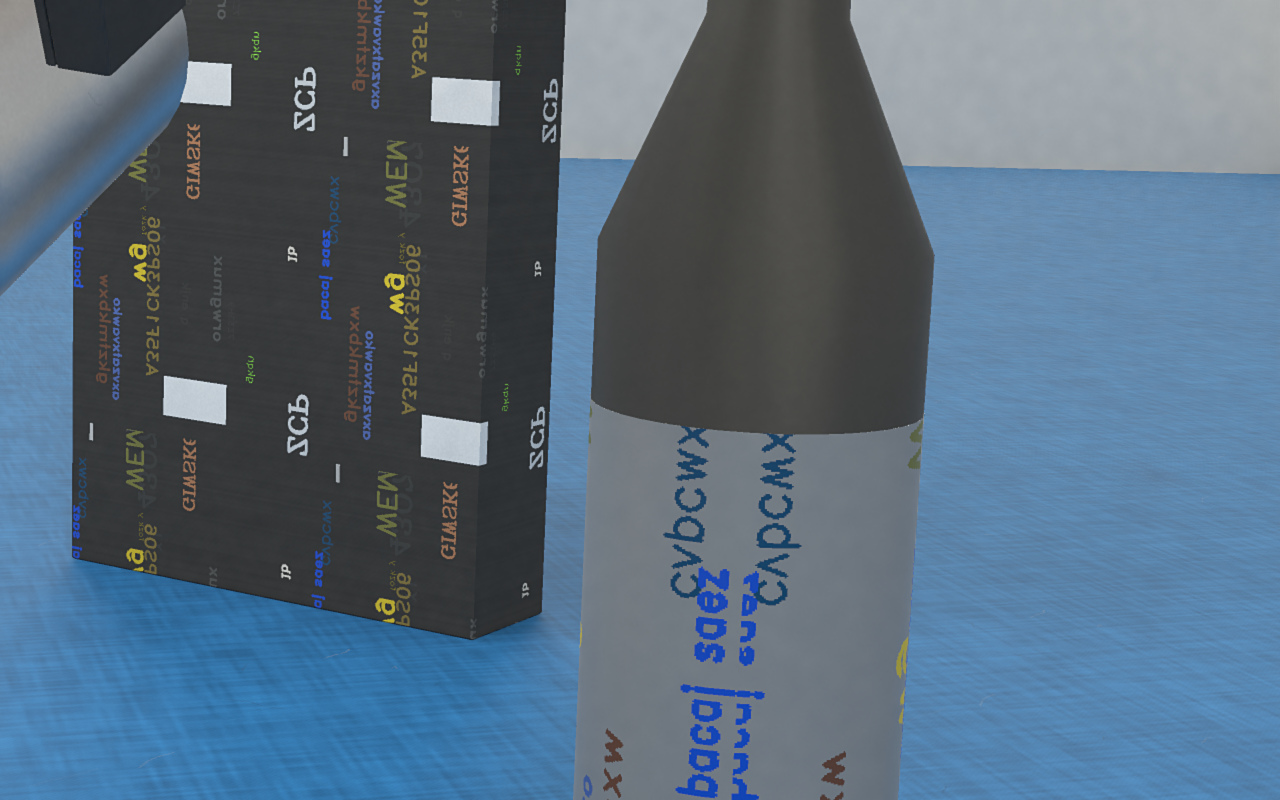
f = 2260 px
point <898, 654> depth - 50.8 cm
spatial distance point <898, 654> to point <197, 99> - 47.8 cm
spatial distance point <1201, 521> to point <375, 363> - 47.2 cm
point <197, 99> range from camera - 88.8 cm
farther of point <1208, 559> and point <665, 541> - point <1208, 559>
